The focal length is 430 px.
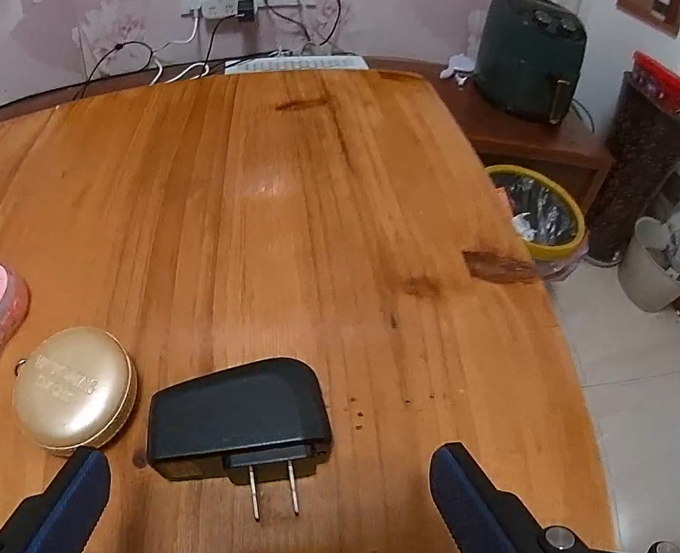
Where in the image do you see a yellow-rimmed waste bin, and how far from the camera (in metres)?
[544,213], 0.916 metres

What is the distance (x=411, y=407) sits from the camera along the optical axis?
0.163 m

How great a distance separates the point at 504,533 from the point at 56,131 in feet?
1.248

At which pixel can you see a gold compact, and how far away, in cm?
[73,388], 13.5 cm

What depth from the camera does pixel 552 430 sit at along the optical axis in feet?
0.524

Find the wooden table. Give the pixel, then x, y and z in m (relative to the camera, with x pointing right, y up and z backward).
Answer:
[265, 220], at (-0.038, 0.030, -0.222)

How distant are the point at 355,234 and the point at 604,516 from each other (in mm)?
179

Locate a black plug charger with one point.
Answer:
(237, 409)

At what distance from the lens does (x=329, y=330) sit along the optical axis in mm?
182

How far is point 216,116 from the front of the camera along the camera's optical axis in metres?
0.289

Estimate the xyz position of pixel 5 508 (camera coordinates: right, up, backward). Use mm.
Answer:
(-131, -90, -114)

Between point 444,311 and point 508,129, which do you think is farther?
point 508,129

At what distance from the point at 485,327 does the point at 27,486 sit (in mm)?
209

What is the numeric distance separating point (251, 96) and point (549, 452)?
11.94 inches

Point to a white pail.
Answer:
(661, 272)

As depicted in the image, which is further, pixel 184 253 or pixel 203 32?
pixel 203 32

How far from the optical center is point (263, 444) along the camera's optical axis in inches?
4.84

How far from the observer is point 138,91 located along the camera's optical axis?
32.2 cm

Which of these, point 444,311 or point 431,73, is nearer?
point 444,311

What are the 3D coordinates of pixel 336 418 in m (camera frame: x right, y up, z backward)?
(0.000, -0.053, -0.157)

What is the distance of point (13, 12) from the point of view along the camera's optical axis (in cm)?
75.7

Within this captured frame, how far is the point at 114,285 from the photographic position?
18.8cm
